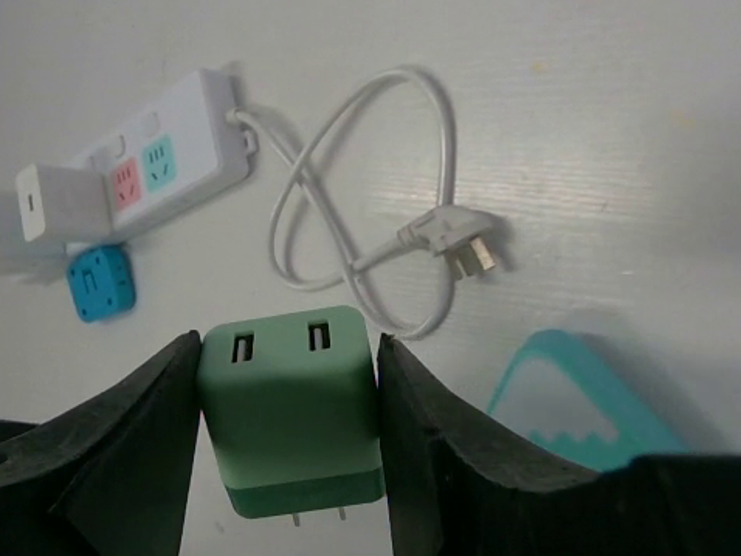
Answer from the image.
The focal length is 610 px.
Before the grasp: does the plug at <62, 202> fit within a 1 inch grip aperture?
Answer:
no
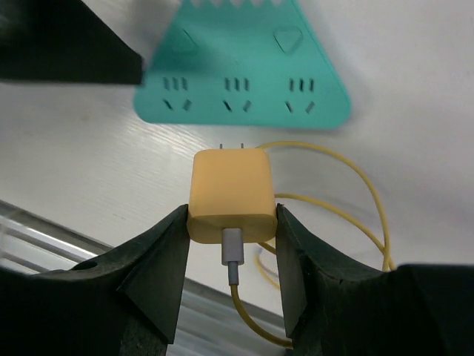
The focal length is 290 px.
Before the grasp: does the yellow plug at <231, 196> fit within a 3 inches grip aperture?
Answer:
yes
